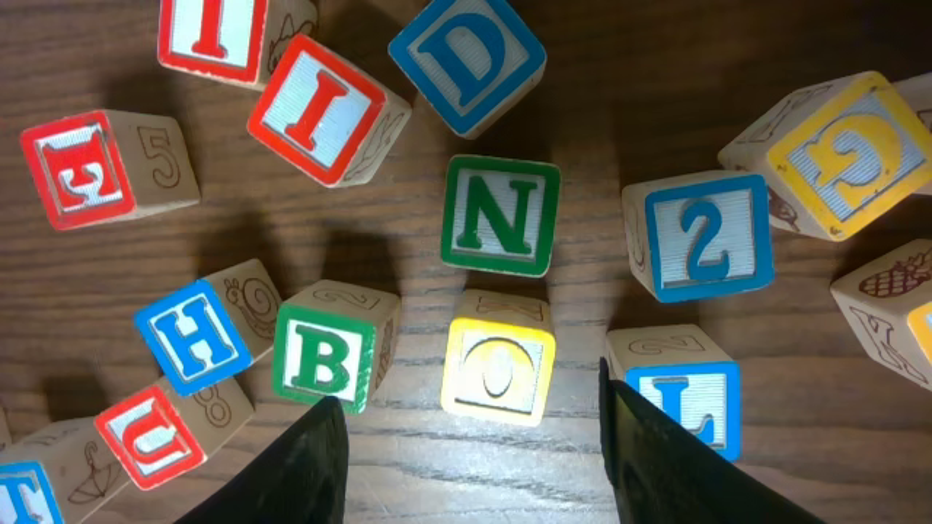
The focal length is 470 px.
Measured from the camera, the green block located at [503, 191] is 122 millimeters away.
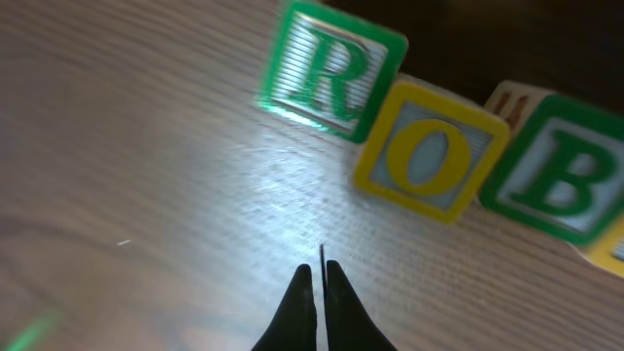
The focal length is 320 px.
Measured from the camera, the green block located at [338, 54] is 73 millimeters away.
